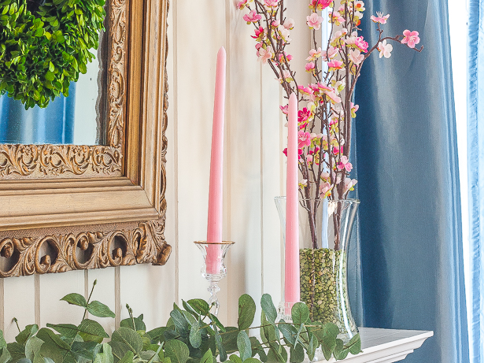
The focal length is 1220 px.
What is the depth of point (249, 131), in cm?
159.3
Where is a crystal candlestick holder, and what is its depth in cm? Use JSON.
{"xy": [213, 268], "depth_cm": 134.9}
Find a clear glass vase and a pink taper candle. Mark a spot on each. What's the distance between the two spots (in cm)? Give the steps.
Clear glass vase: pixel (323, 258), depth ≈ 146.5 cm
Pink taper candle: pixel (217, 166), depth ≈ 134.2 cm
Offset in the image plane ≈ 17.4 cm
Depth offset = 146.5 − 134.2 = 12.3 cm
Straight-line distance = √(offset in the image plane² + depth offset²) = √(17.4² + 12.3²) = 21.3 cm
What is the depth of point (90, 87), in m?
1.355
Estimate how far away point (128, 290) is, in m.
1.397
